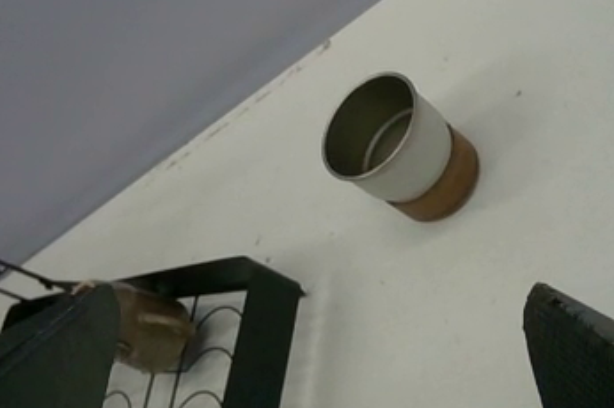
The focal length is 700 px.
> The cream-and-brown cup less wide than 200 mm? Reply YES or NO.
YES.
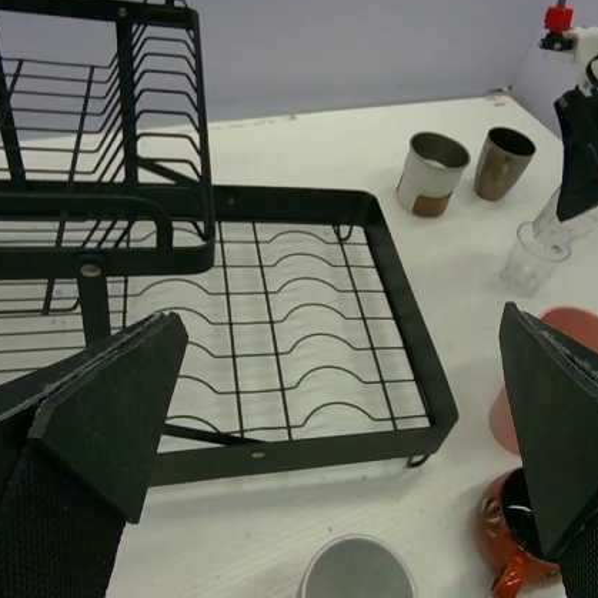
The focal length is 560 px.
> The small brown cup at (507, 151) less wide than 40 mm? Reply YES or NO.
NO.
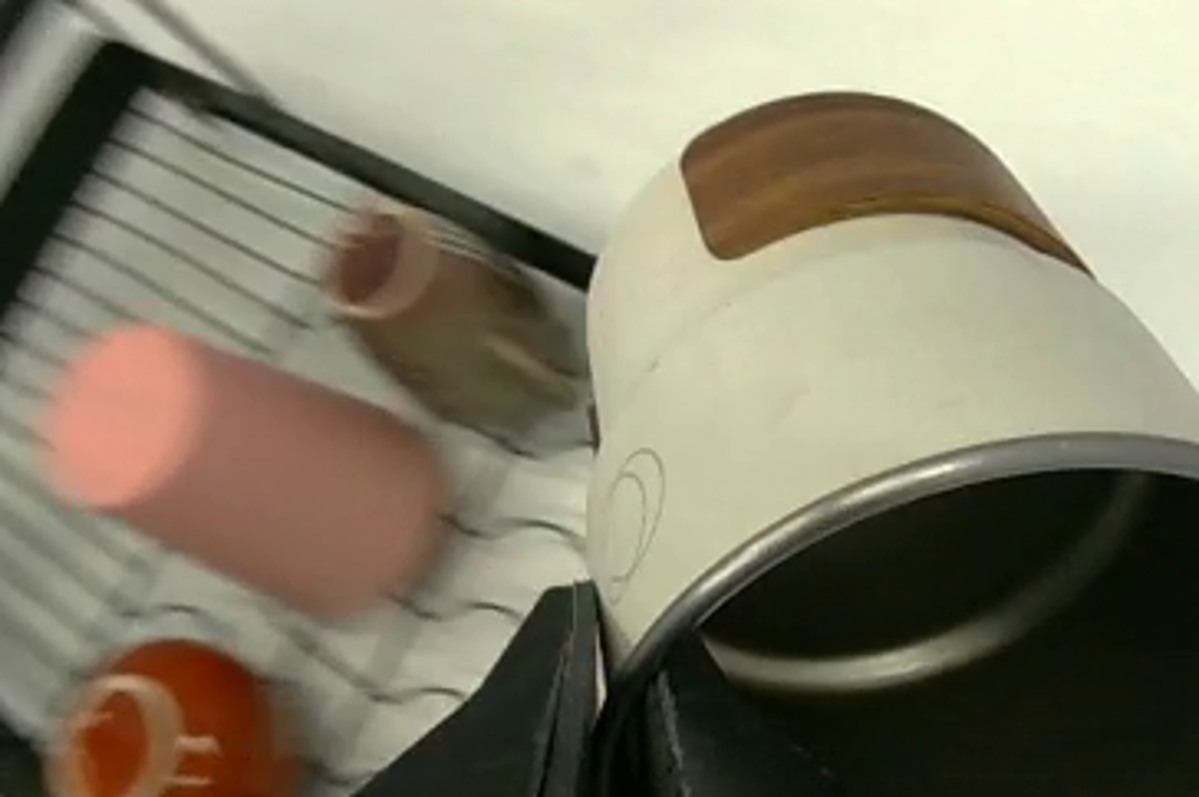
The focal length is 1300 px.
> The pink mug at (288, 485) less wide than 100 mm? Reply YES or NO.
YES.
